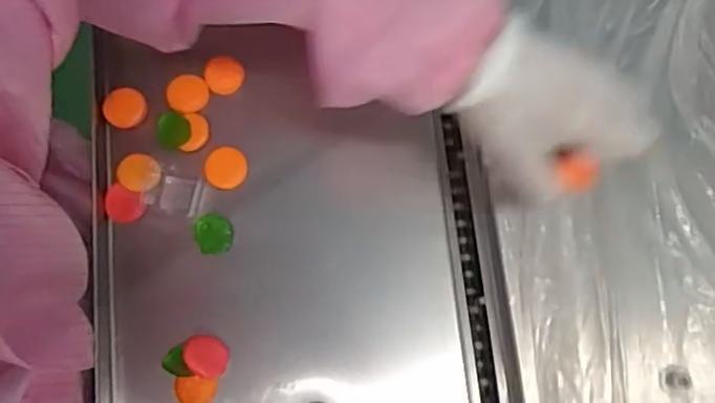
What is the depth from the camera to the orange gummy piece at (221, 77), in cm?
47.1
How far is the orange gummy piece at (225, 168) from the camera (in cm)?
45.5
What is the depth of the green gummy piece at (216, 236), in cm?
45.0
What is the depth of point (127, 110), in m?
0.457
